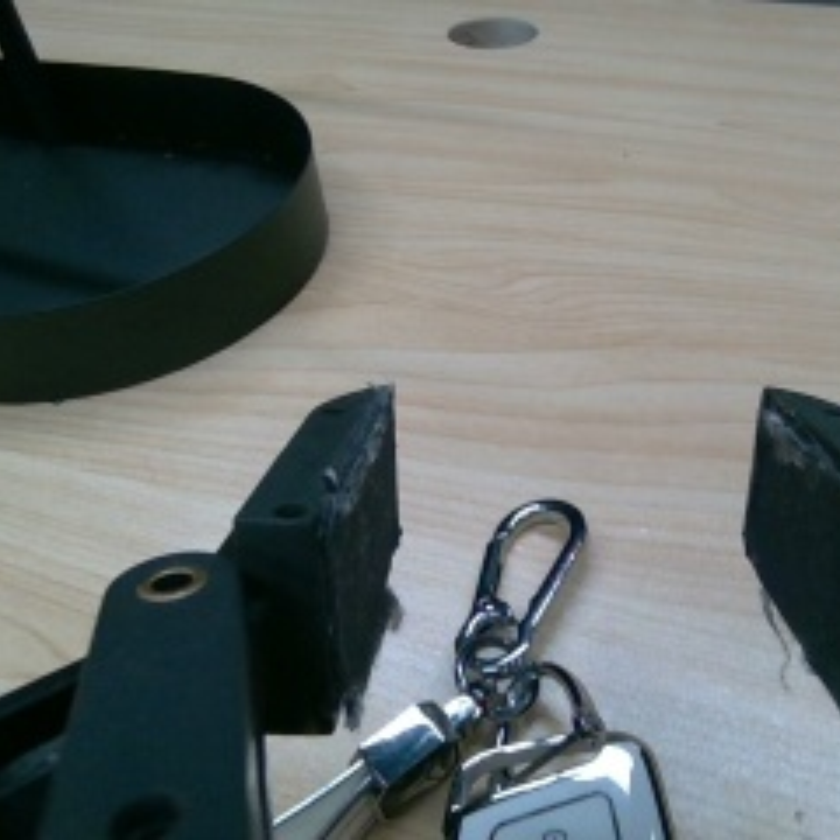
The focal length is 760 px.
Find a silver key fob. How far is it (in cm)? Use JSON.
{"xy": [600, 799], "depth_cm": 11.9}
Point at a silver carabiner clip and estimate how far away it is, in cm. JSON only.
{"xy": [495, 638], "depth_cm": 15.4}
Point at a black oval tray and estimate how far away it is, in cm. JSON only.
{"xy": [22, 260], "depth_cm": 25.8}
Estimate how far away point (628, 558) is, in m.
0.17
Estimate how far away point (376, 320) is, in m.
0.24
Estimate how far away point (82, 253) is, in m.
0.26
